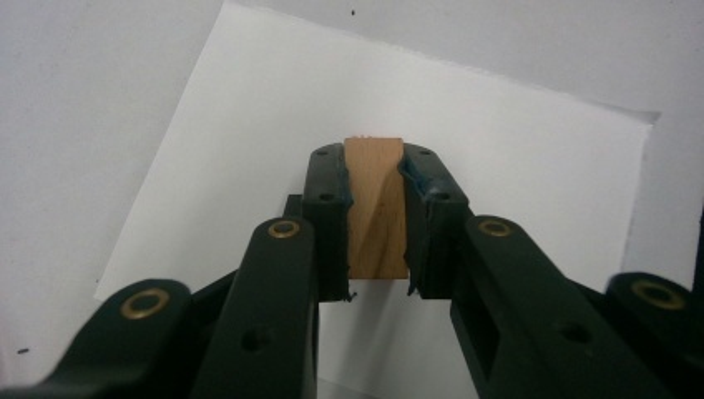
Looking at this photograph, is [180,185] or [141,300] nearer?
[141,300]

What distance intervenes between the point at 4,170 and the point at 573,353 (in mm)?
157

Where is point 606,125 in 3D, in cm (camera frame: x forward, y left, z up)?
(11.6, -8.3, 2.4)

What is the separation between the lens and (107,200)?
0.112 metres

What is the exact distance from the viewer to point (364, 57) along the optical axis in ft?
0.395

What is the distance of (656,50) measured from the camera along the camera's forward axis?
0.397 feet

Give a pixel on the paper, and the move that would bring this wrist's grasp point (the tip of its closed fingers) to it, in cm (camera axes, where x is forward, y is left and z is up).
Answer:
(513, 167), offset (0.6, -4.6, 0.6)

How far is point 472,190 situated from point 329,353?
65 mm

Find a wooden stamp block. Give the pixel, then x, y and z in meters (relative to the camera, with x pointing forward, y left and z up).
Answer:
[376,206], at (0.100, -0.007, -0.002)

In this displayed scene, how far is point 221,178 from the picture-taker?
0.113m

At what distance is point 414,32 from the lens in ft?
0.400

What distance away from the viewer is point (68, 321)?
0.105 meters

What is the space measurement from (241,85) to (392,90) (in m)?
0.050

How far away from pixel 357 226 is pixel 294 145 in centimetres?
3.5

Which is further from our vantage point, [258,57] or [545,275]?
[258,57]

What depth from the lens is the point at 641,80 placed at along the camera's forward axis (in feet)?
0.391

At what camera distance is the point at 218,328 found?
5.3 cm

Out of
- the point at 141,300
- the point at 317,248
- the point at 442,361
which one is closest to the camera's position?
the point at 141,300

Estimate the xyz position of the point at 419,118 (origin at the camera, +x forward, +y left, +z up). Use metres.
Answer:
(0.116, -0.022, 0.026)
